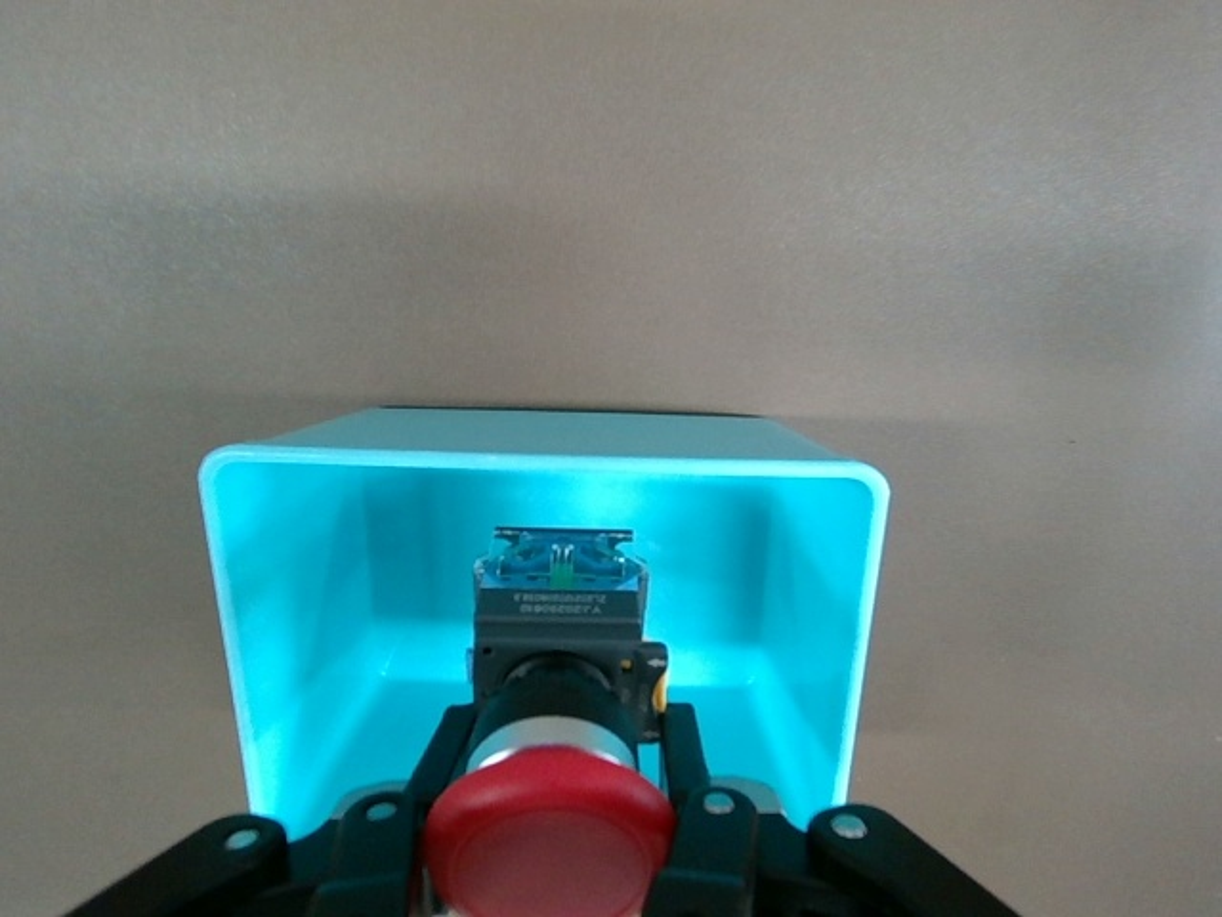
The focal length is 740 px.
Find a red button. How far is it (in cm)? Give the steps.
Pixel: (554, 831)
Opposite edges: (424, 831), (673, 831)
Size in the image = 673 − 424 = 249 px
Physical size ≈ 3.6 cm
Depth = focal length × physical size / size in the image = 740 × 3.6 / 249 = 10.7 cm
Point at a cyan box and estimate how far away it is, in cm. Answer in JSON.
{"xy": [350, 524], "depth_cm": 22.4}
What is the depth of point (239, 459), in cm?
15.3
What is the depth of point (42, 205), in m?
0.205
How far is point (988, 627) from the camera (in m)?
0.244
